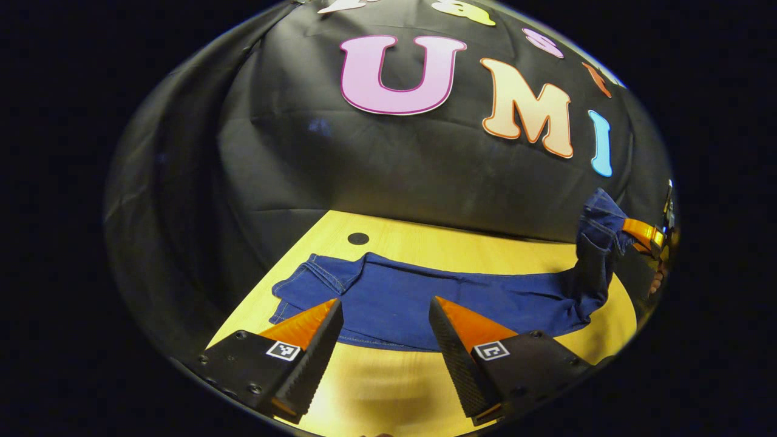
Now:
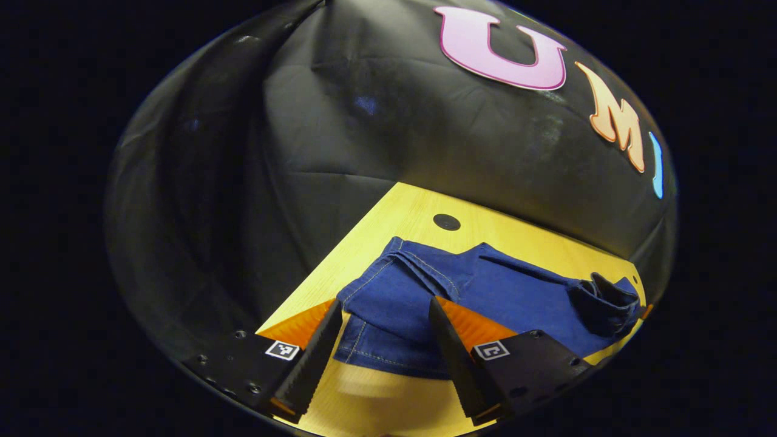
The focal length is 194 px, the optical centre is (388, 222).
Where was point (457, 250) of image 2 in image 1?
[355, 258]
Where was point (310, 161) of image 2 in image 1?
[262, 201]
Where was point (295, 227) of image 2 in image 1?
[260, 252]
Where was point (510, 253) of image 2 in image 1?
[407, 257]
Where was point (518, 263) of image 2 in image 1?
[401, 264]
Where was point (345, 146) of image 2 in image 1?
[284, 187]
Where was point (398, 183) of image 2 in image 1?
[330, 211]
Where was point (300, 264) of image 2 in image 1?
hidden
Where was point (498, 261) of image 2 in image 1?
[384, 264]
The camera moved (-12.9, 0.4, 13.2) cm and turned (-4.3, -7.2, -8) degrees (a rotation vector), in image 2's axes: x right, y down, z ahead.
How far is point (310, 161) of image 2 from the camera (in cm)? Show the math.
Same point in image 1: (262, 201)
Lens distortion: too large to triangulate
Depth ≈ 44.4 cm
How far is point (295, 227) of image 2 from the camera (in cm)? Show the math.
Same point in image 1: (260, 252)
Lens distortion: too large to triangulate
Depth ≈ 54.8 cm
